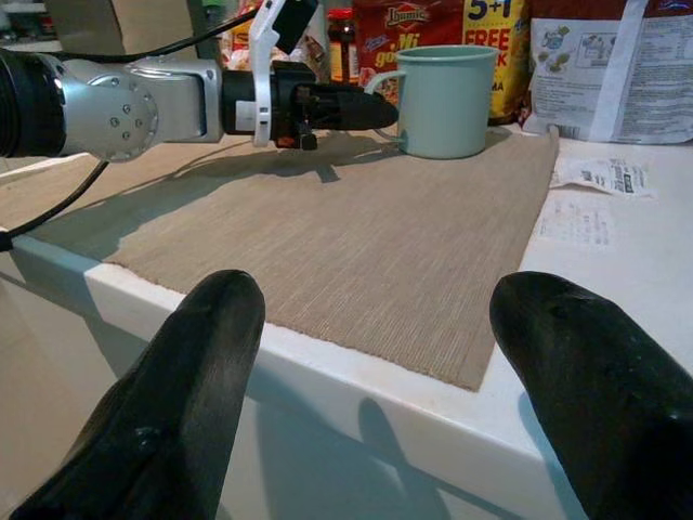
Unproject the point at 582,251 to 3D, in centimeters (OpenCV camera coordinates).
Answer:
(12.8, -0.1, 23.7)

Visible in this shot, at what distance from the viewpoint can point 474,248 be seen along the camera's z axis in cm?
24.4

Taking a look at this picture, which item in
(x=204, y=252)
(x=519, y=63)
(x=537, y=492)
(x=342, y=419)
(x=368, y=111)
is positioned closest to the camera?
(x=537, y=492)

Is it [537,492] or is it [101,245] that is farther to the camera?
[101,245]

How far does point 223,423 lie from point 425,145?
1.096ft

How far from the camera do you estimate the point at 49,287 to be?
11.06 inches

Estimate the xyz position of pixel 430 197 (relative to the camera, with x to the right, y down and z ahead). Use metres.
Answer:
(0.059, -0.040, 0.306)

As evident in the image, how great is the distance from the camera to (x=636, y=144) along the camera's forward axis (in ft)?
1.237

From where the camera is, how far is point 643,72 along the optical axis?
1.165 feet

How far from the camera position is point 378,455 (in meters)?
0.174

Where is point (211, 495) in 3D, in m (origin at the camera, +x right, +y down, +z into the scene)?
(-0.021, 0.037, 0.067)

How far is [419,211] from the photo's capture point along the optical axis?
289 mm

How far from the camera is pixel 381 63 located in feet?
1.577

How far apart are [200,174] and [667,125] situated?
1.293 feet

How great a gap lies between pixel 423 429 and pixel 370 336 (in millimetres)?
47

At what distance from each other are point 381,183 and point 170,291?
6.91 inches

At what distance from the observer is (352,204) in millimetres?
306

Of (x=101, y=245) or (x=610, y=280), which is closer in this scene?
(x=610, y=280)

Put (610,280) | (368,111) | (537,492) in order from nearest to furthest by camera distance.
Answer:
(537,492) → (610,280) → (368,111)

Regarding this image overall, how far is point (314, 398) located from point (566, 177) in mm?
252

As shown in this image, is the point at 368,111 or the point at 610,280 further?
the point at 368,111

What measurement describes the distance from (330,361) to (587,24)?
0.356m

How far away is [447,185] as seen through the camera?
12.70 inches
